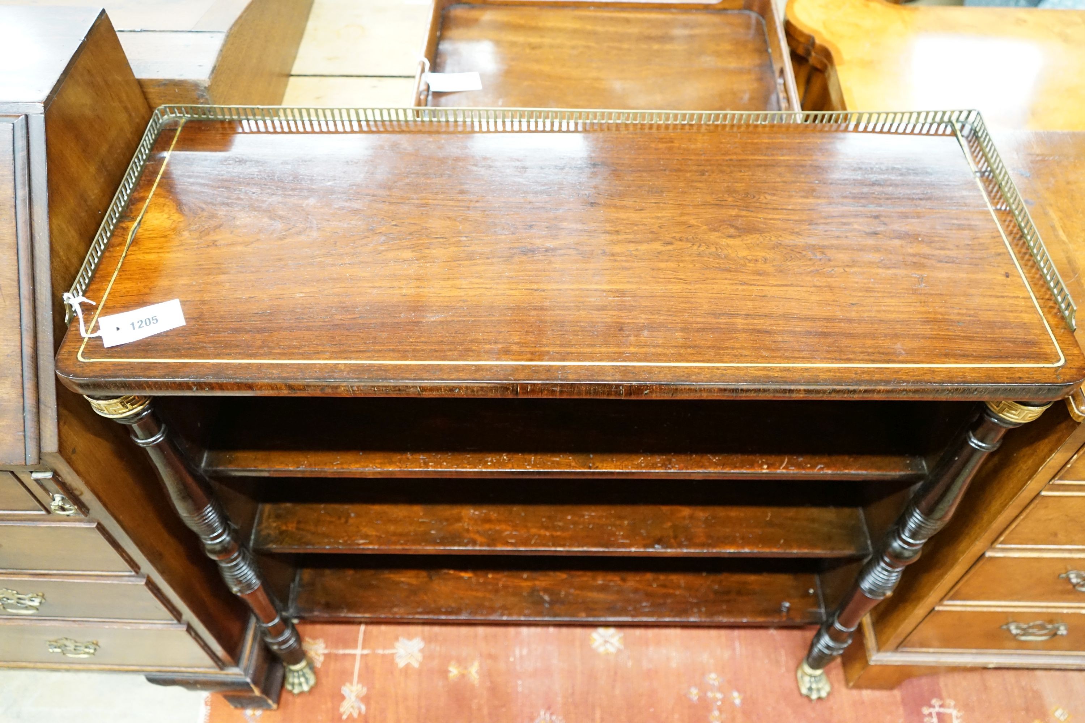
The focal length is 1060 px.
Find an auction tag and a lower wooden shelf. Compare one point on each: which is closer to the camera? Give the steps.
Auction tag: pixel (140, 323), depth ~ 105.7 cm
Lower wooden shelf: pixel (565, 528), depth ~ 144.1 cm
Comparison: 105.7 < 144.1
Closer: auction tag
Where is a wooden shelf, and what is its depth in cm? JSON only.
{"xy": [572, 436], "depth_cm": 128.5}
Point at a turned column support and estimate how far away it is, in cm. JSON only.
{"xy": [911, 535], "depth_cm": 127.9}
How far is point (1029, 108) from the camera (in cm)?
161.5
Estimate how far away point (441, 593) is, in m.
1.606
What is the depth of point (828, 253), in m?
1.120
